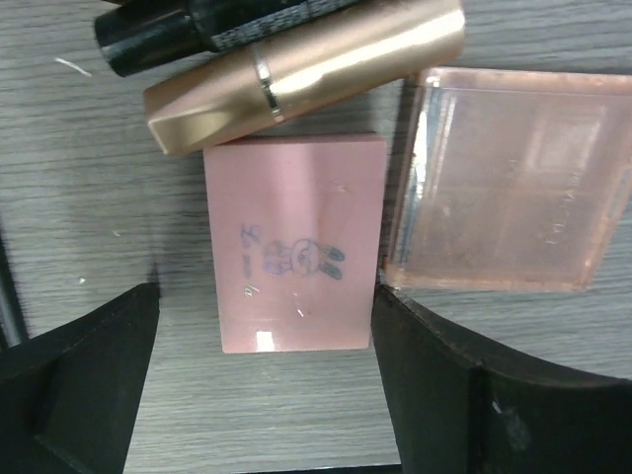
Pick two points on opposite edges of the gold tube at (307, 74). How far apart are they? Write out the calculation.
Actual span ≈ 1.9 cm
Edges: (291, 29), (319, 107)
Span in pixels = √((319 − 291)² + (107 − 29)²) = 83 px
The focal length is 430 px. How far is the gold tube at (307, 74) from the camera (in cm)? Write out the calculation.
Depth = focal length × actual span ÷ span in pixels = 430 × 1.9 ÷ 83 = 9.8 cm
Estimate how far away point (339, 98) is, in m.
0.109
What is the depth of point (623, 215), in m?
0.142
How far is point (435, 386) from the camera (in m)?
0.092
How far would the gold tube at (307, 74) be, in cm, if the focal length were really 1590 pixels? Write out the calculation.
Depth = focal length × actual span ÷ span in pixels = 1590 × 1.9 ÷ 83 = 36.4 cm
